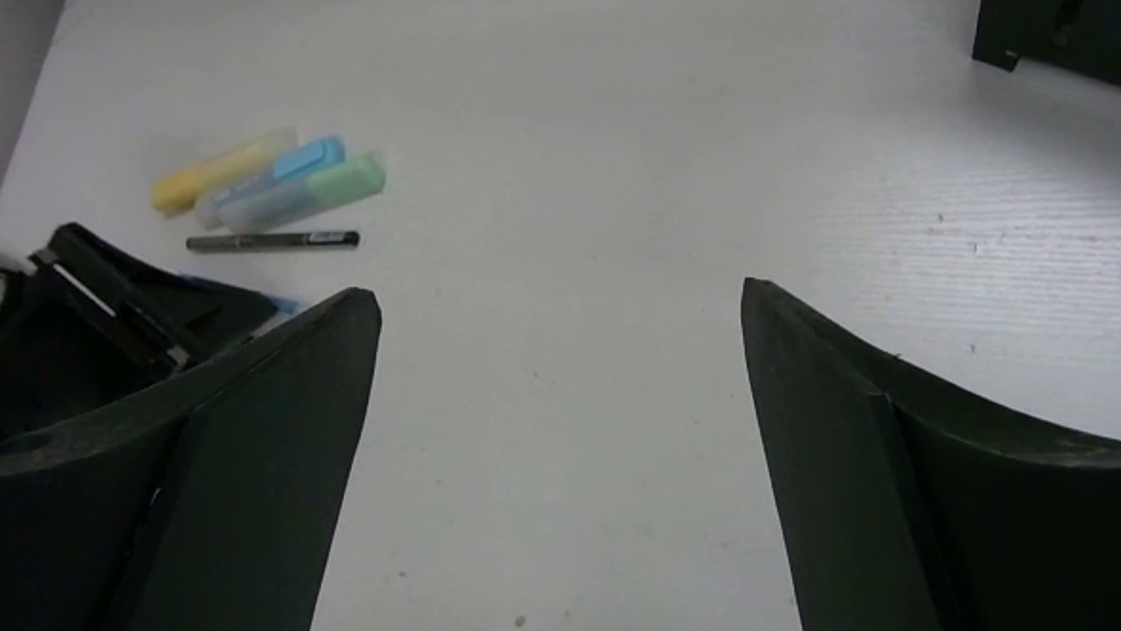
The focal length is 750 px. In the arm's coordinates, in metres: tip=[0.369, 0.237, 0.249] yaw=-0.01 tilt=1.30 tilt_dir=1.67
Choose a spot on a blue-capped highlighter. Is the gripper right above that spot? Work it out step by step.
Blue-capped highlighter: pixel (322, 152)
Going straight down, the gripper lands at: (766, 422)
Offset right in the image ~ -0.253 m
Offset up in the image ~ 0.174 m
Image right, in the arm's axes = (cos(yaw), sin(yaw)) = (cos(-0.01), sin(-0.01)) = (1.000, -0.010)
Image up, in the arm's axes = (-sin(yaw), cos(yaw)) = (0.010, 1.000)
Move = offset right * image right + offset up * image up = -0.253 * (1.000, -0.010) + 0.174 * (0.010, 1.000) = (-0.251, 0.177) m
New position = tip + move = (0.369, 0.237) + (-0.251, 0.177) = (0.118, 0.414) m
Length of the move = sqrt((-0.251)**2 + 0.177**2) = 0.307 m
Lined up (within 0.02 m)? 0.307 >= 0.02, so no
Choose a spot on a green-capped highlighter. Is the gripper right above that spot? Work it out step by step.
Green-capped highlighter: pixel (356, 179)
Going straight down, the gripper lands at: (766, 422)
Offset right in the image ~ -0.227 m
Offset up in the image ~ 0.154 m
Image right, in the arm's axes = (cos(yaw), sin(yaw)) = (cos(-0.01), sin(-0.01)) = (1.000, -0.010)
Image up, in the arm's axes = (-sin(yaw), cos(yaw)) = (0.010, 1.000)
Move = offset right * image right + offset up * image up = -0.227 * (1.000, -0.010) + 0.154 * (0.010, 1.000) = (-0.225, 0.156) m
New position = tip + move = (0.369, 0.237) + (-0.225, 0.156) = (0.144, 0.393) m
Length of the move = sqrt((-0.225)**2 + 0.156**2) = 0.274 m
Lined up (within 0.02 m)? 0.274 >= 0.02, so no
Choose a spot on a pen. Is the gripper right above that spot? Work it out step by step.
Pen: pixel (291, 238)
Going straight down, the gripper lands at: (766, 422)
Offset right in the image ~ -0.282 m
Offset up in the image ~ 0.127 m
Image right, in the arm's axes = (cos(yaw), sin(yaw)) = (cos(-0.01), sin(-0.01)) = (1.000, -0.010)
Image up, in the arm's axes = (-sin(yaw), cos(yaw)) = (0.010, 1.000)
Move = offset right * image right + offset up * image up = -0.282 * (1.000, -0.010) + 0.127 * (0.010, 1.000) = (-0.281, 0.130) m
New position = tip + move = (0.369, 0.237) + (-0.281, 0.130) = (0.088, 0.367) m
Length of the move = sqrt((-0.281)**2 + 0.130**2) = 0.310 m
Lined up (within 0.02 m)? 0.310 >= 0.02, so no
